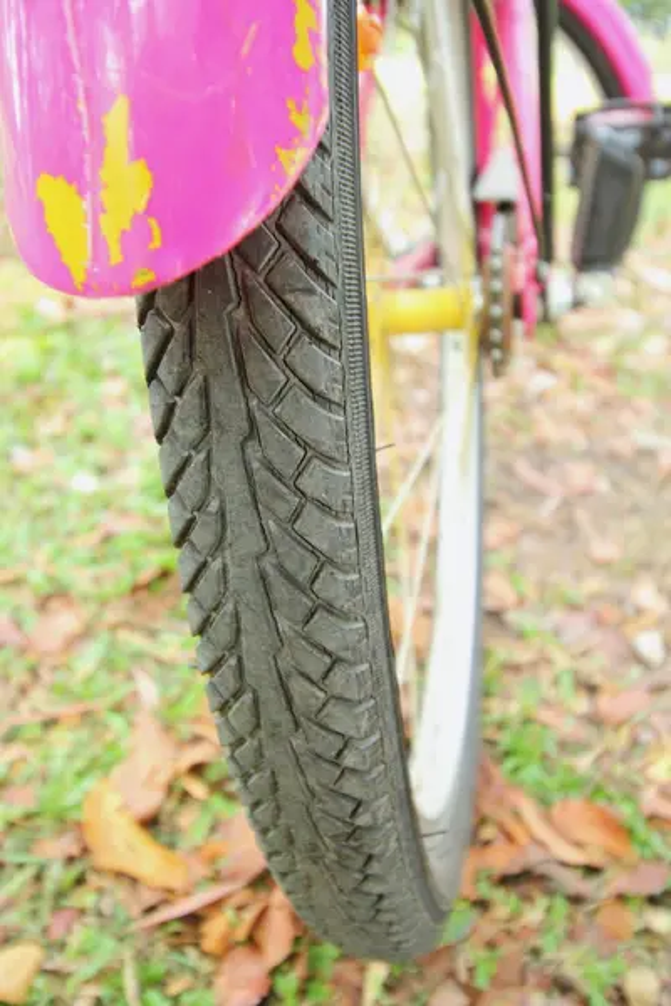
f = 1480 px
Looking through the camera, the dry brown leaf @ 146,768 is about 82.3 cm away.
